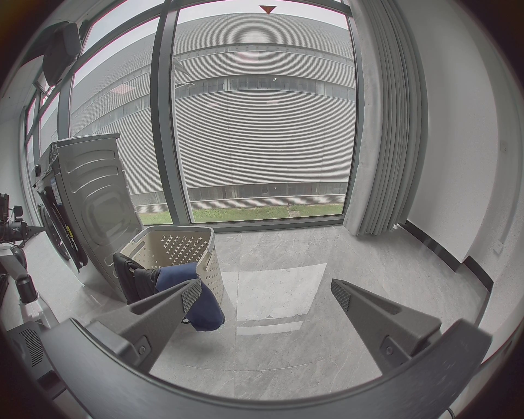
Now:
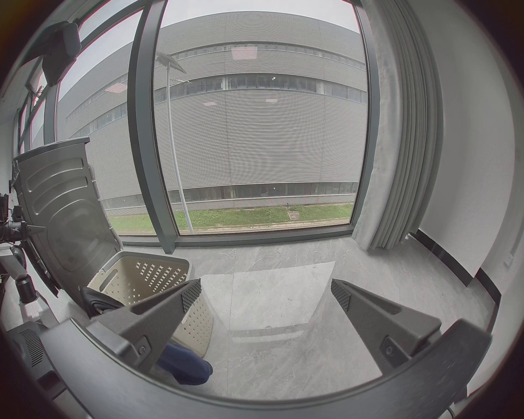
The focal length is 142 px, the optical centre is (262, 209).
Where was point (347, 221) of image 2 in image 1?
[340, 213]
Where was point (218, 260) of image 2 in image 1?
[226, 242]
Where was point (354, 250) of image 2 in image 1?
[344, 236]
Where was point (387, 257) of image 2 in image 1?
[375, 242]
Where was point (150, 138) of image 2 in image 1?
[169, 138]
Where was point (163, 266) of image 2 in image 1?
[186, 237]
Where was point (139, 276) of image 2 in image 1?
[162, 249]
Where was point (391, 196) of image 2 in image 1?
[374, 187]
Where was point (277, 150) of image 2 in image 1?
[276, 149]
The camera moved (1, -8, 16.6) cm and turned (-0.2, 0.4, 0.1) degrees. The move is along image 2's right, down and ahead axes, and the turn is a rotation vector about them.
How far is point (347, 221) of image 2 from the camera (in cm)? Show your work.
Same point in image 1: (340, 213)
Lens distortion: too large to triangulate
Depth by eye: about 110.8 cm
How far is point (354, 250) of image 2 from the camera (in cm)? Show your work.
Same point in image 1: (344, 236)
Lens distortion: too large to triangulate
Depth by eye: about 88.0 cm
